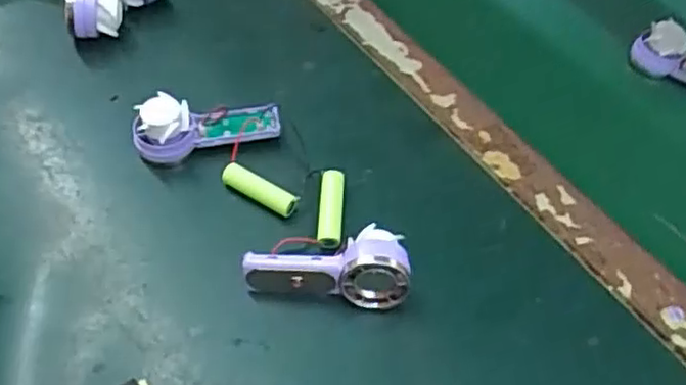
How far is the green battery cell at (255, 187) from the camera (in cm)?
44.0
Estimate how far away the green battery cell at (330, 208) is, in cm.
43.3
